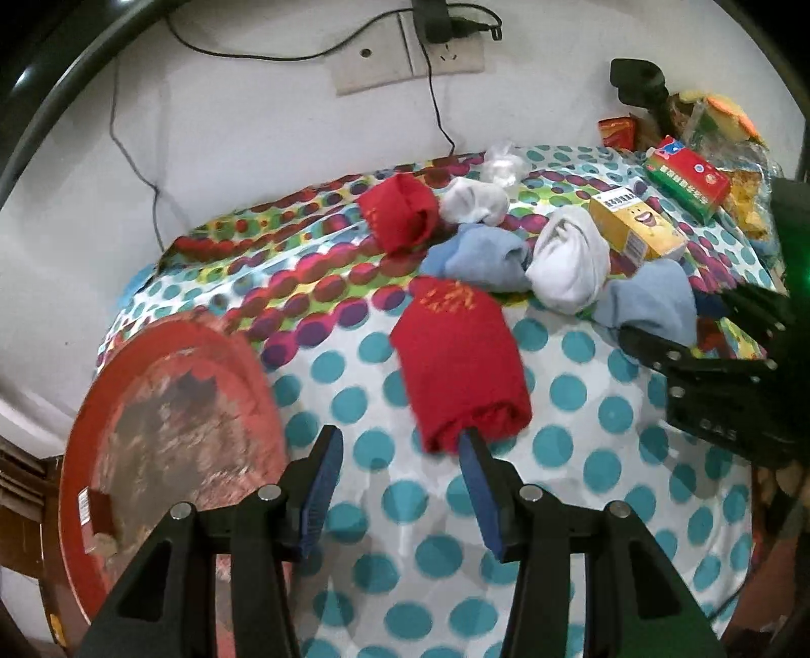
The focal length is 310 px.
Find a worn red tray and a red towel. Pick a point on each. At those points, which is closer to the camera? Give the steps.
Worn red tray: at (181, 403), depth ≈ 21.5 cm
Red towel: at (456, 348), depth ≈ 14.1 cm
Depths: 14.1 < 21.5
Closer: red towel
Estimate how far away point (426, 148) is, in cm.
32.3
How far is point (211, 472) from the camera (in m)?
0.18
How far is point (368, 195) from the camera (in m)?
0.25
